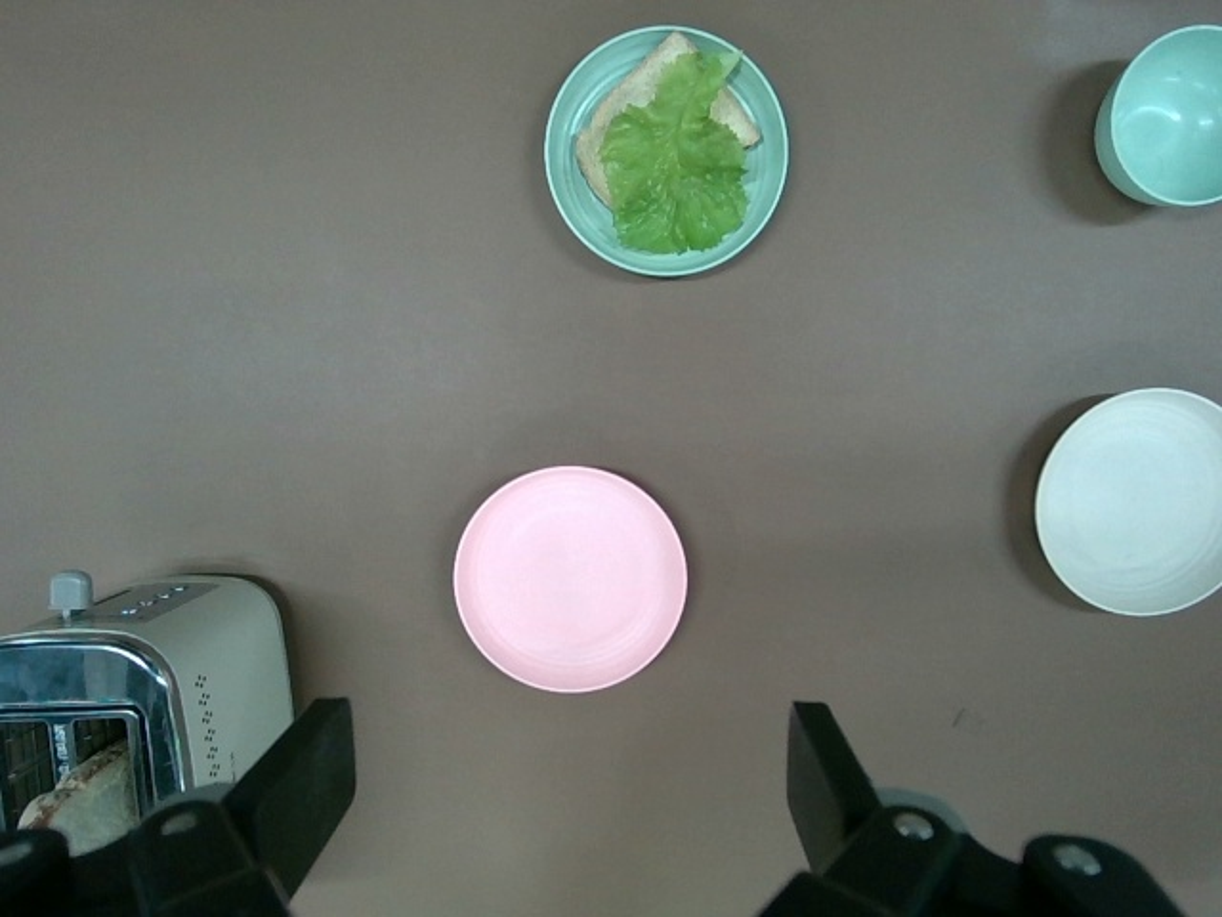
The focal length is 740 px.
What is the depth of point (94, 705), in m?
0.486
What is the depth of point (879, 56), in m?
0.616
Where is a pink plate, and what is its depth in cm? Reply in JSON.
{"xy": [569, 572], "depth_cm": 65.3}
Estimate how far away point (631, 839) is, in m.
0.682
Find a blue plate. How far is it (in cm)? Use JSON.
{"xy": [613, 58], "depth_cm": 59.8}
